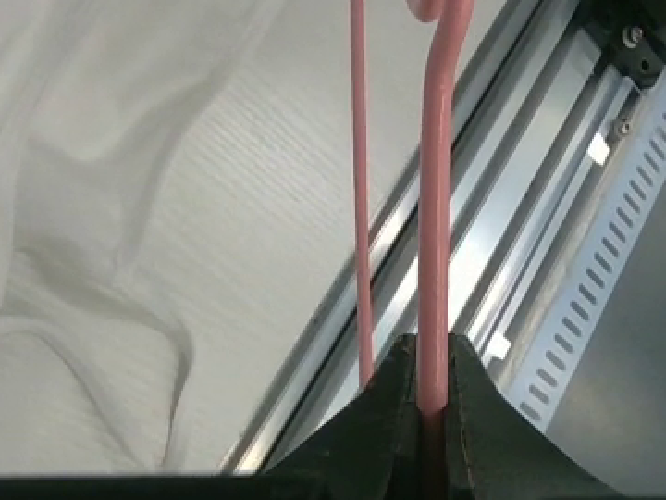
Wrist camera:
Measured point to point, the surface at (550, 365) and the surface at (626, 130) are 15 cm apart.
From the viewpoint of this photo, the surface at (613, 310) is 41 cm away.
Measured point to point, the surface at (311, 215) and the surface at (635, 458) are 26 cm apart.
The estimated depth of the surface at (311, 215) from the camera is 33 cm.
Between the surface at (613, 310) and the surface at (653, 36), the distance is 16 cm.
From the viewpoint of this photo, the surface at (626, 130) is 41 cm away.
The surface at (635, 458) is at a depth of 43 cm.
